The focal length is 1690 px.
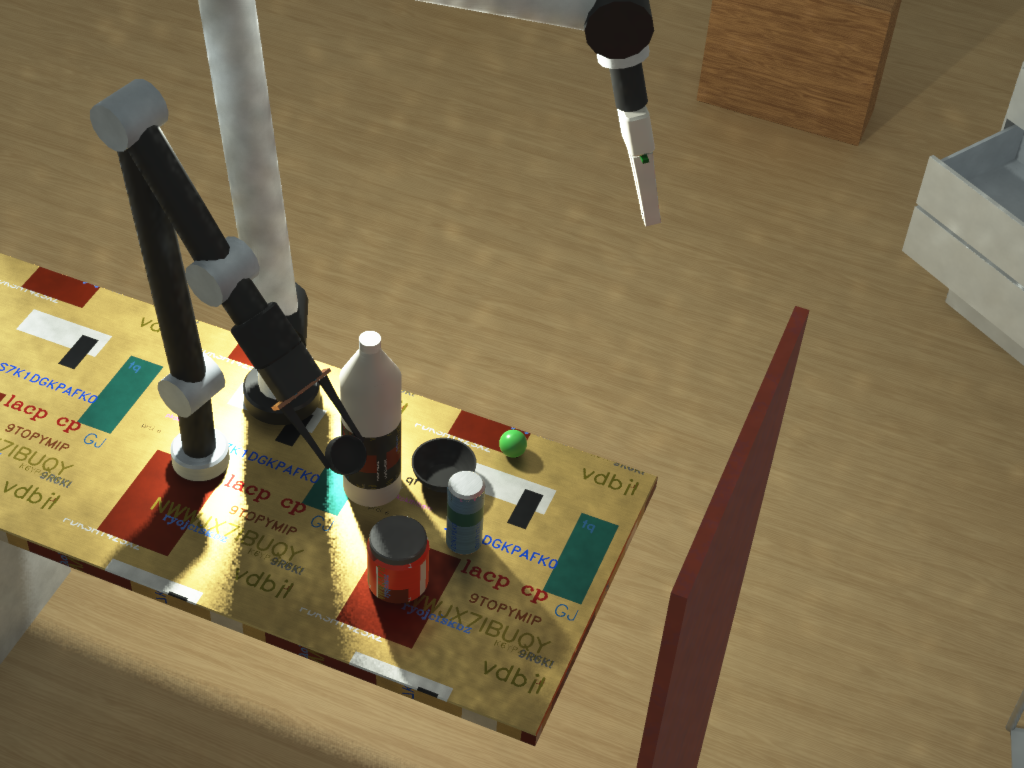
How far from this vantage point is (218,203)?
435.4 cm

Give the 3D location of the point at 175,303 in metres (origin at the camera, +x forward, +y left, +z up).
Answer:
(2.306, 0.461, 0.110)

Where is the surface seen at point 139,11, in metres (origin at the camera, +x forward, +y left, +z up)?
(4.924, 1.088, 1.088)

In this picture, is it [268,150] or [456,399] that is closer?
[268,150]

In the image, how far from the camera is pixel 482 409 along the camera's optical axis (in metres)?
3.90

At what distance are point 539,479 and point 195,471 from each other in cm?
51.7

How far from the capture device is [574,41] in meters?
4.93

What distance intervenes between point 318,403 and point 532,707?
0.64 m

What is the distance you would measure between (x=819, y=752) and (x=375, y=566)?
4.383 ft

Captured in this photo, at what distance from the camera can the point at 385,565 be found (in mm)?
2337

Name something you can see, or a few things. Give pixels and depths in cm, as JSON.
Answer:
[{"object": "ball", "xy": [513, 443], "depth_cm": 256.8}, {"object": "bottle", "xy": [373, 421], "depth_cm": 238.0}]

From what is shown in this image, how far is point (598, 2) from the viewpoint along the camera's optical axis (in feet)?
7.14

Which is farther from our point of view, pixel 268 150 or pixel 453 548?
pixel 453 548

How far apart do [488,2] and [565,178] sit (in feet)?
7.71

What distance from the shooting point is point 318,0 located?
5.01 meters

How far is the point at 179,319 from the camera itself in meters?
2.33

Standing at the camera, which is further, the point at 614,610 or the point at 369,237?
the point at 369,237

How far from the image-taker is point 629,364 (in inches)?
158.49
